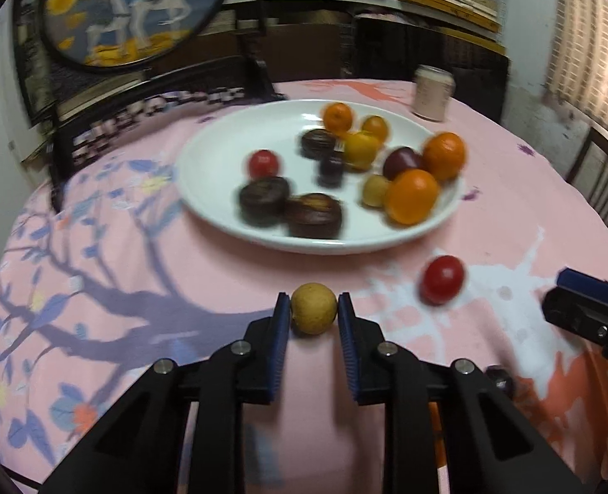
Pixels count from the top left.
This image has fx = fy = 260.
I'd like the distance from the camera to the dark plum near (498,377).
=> approximately 105mm
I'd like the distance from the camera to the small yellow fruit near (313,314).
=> approximately 119mm
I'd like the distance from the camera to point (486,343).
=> approximately 123mm
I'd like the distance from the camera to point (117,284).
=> approximately 154mm
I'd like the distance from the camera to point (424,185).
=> approximately 156mm
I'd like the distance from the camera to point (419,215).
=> approximately 161mm
